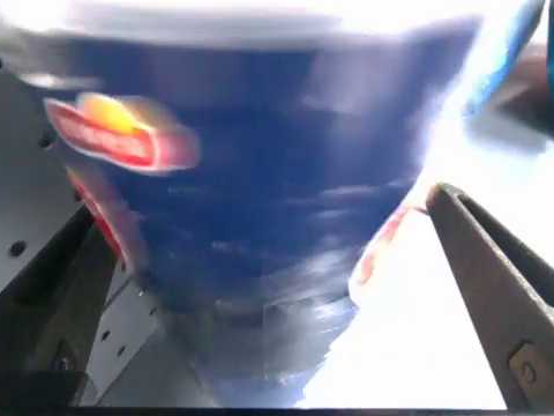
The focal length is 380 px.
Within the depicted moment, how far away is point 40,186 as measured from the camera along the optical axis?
10.5cm

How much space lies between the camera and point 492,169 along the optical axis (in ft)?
0.863

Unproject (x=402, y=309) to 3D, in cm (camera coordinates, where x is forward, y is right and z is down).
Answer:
(20.4, 6.6, 5.4)

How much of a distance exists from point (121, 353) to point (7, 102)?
4.83 inches

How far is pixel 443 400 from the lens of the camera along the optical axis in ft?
0.590

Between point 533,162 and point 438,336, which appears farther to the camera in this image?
point 533,162

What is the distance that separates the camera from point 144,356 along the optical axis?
178 millimetres

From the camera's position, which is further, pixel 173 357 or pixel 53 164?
pixel 173 357

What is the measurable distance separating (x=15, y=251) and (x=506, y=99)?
347mm

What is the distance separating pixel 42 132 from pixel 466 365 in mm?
208

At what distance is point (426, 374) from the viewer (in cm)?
18.5

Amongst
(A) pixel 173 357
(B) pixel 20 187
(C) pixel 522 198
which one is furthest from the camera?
(C) pixel 522 198

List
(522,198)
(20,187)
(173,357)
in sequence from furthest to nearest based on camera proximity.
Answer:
(522,198), (173,357), (20,187)

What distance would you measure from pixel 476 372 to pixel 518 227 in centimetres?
9.6

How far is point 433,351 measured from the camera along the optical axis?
19.3cm

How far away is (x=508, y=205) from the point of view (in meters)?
0.246

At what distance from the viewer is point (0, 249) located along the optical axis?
10.1cm

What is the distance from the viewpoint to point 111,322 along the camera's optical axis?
0.491 feet

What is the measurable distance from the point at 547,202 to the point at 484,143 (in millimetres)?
56

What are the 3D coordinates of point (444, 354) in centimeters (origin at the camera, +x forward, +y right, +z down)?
(19.3, 8.4, 7.3)

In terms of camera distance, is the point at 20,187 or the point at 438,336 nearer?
the point at 20,187

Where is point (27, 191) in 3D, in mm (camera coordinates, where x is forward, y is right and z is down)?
(101, -71, -5)

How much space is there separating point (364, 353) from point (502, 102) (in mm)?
241
